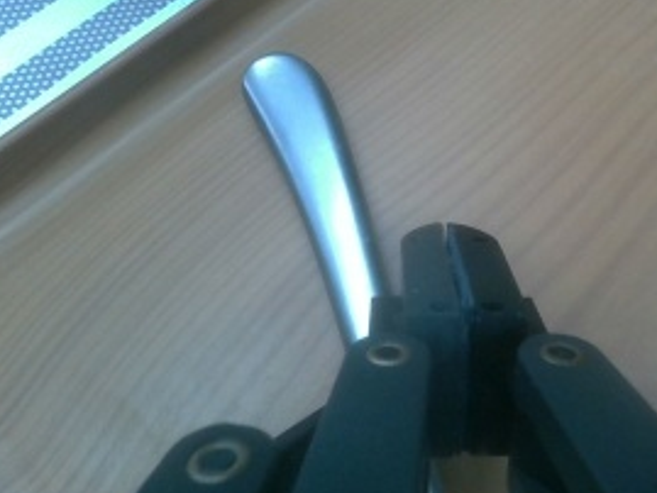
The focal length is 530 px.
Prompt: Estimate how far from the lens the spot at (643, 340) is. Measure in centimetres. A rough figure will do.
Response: 10 cm

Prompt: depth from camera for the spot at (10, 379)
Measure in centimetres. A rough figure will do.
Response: 11 cm

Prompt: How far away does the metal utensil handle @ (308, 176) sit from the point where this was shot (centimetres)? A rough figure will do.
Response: 11 cm

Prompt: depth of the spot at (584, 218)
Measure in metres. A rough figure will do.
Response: 0.11 m

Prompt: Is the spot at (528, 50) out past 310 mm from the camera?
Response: no

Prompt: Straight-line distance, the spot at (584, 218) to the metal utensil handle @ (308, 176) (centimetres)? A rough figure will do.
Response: 6 cm

